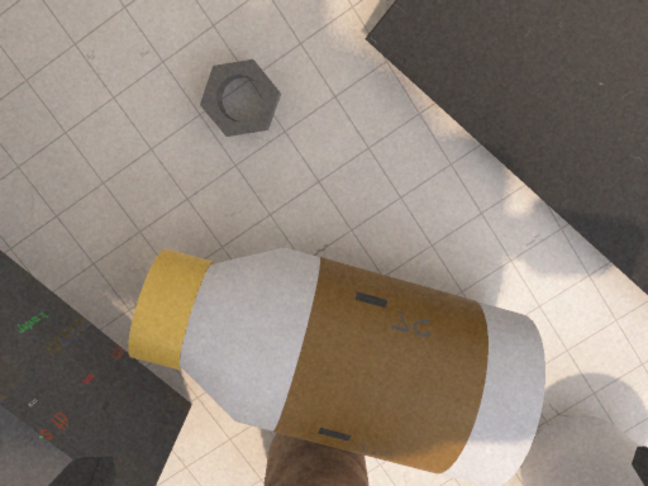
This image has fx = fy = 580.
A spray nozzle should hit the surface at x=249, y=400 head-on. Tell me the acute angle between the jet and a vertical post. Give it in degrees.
22

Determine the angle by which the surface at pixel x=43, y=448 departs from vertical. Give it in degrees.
89

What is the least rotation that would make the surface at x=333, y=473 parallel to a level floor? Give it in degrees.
90

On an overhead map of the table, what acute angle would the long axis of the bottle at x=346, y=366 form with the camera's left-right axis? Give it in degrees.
16

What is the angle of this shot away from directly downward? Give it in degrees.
11

